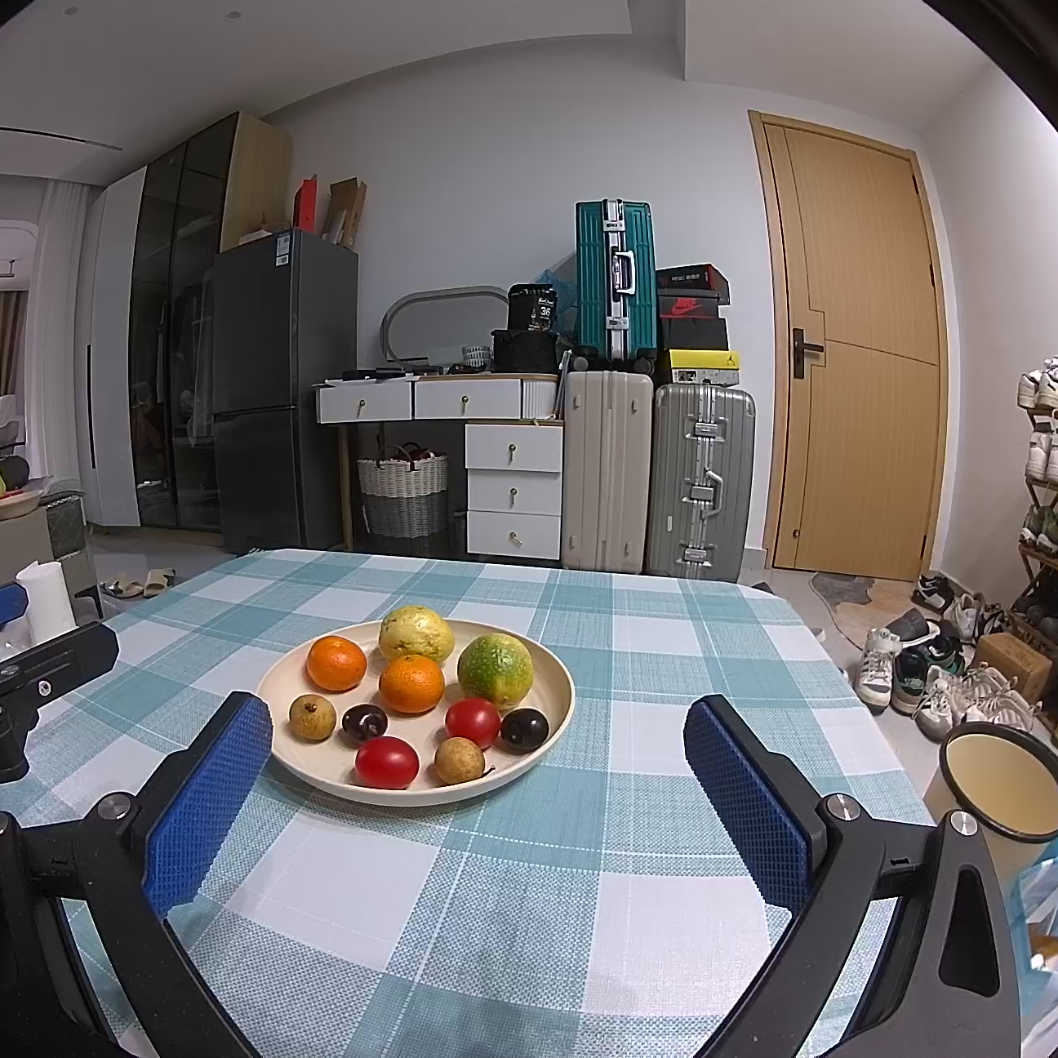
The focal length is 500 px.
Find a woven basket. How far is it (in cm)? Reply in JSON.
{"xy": [406, 500], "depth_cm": 185.4}
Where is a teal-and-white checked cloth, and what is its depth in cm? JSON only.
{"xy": [584, 909], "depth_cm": 16.9}
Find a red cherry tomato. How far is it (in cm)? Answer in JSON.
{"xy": [384, 761], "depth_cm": 23.0}
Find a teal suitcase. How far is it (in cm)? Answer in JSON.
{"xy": [615, 234], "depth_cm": 139.9}
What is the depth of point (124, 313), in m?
2.10
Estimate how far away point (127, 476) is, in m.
2.41
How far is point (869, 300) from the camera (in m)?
1.47
